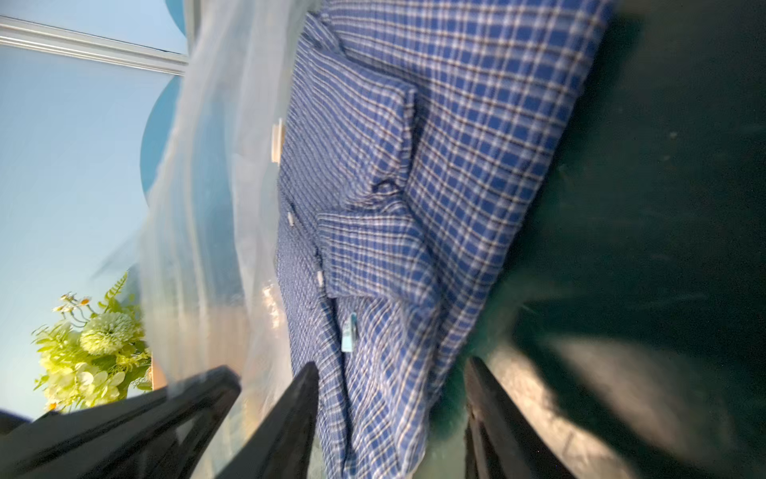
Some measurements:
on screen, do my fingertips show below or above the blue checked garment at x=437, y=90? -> The fingertips appear below the blue checked garment at x=437, y=90 in the picture.
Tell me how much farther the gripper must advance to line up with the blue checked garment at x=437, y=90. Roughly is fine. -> That'd be 5 cm.
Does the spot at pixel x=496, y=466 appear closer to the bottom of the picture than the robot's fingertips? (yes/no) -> Yes.
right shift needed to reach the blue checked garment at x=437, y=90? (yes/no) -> Yes
